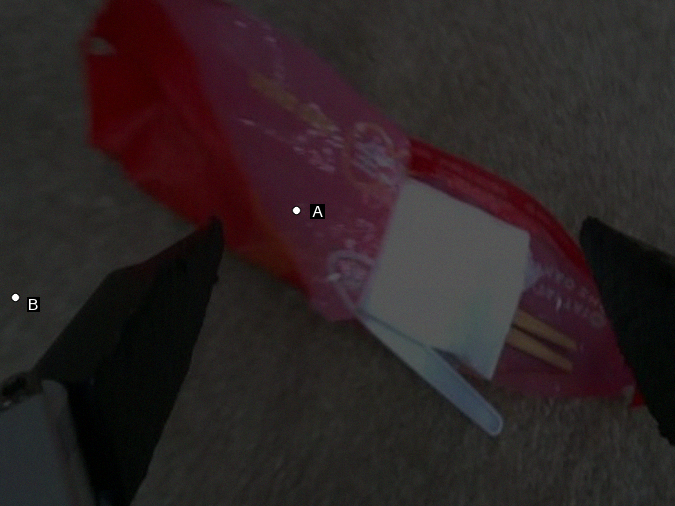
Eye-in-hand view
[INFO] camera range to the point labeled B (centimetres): 16.4
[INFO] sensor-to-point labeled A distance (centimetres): 15.6
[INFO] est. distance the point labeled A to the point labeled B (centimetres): 10.3
